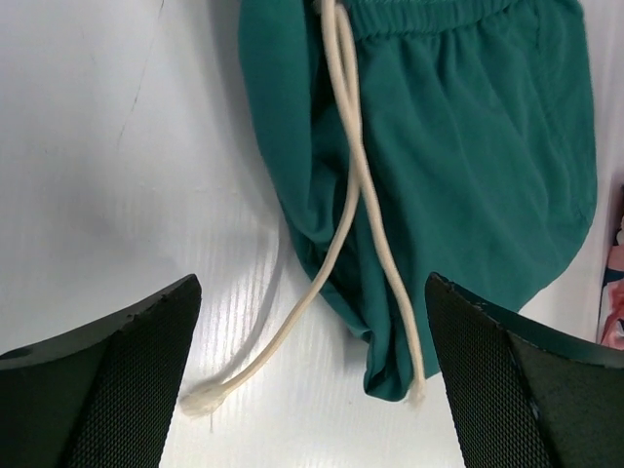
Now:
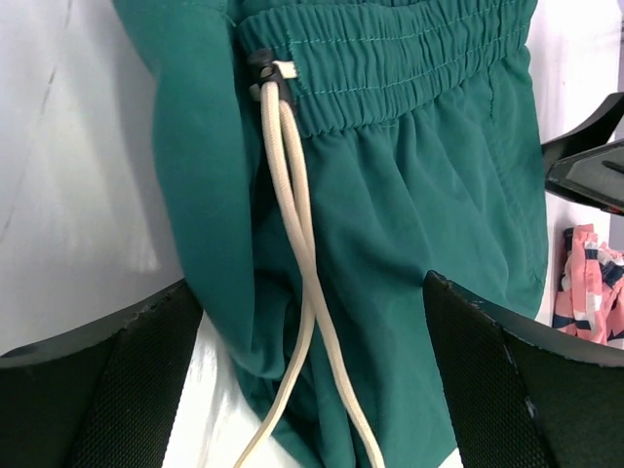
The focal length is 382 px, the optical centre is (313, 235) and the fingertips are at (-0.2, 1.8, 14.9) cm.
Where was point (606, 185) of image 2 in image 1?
out of view
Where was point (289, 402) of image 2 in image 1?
[334, 269]
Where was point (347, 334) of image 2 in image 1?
[387, 207]
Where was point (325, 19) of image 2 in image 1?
out of view
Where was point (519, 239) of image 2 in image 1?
[562, 170]
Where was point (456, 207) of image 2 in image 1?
[493, 121]
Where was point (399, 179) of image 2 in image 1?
[436, 83]
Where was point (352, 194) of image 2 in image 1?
[394, 87]
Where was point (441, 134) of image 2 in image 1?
[482, 56]
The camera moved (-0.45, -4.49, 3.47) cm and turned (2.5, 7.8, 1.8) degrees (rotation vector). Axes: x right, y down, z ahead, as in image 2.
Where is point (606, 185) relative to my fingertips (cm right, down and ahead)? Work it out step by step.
Match in image 1: out of view, so can't triangulate
Estimated depth ≈ 27.7 cm
Right of the camera ≈ 21.7 cm
Down from the camera ≈ -3.7 cm
From the fingertips = (right, down, depth) − fingertips = (21.7, -3.7, 27.7) − (-0.2, 1.8, 14.9) = (21.9, -5.5, 12.8) cm
Would closing now pinch that exact spot? no
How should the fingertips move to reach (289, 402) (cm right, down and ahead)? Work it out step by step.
Match in image 1: (334, 269)
Lens distortion: small
Without the rotation = (334, 269) rotated by (-2.5, -7.8, -1.8) degrees = (283, 286)
Parallax in y = 286 − 402 = -116 px
Pixels from centre = 286 − 235 = 51 px
Depth = (focal length × move down − pixels from centre × move ahead) ÷ parallax = (382 × (-4.49) − 51 × 3.47) ÷ (-116) = (-1715.18 − 176.97) ÷ (-116) = -1892.15 ÷ (-116) = 16.3 cm
Right of the camera = (x − centre x) × depth ÷ focal length = (289 − 313) × 16.3 ÷ 382 = -1.0 cm
Down from the camera = (y − centre y) × depth ÷ focal length = (402 − 235) × 16.3 ÷ 382 = 7.1 cm
From the fingertips = (right, down, depth) − fingertips = (-1.0, 7.1, 16.3) − (-0.2, 1.8, 14.9) = (-0.8, 5.3, 1.4) cm
Would closing now pinch that exact spot? no
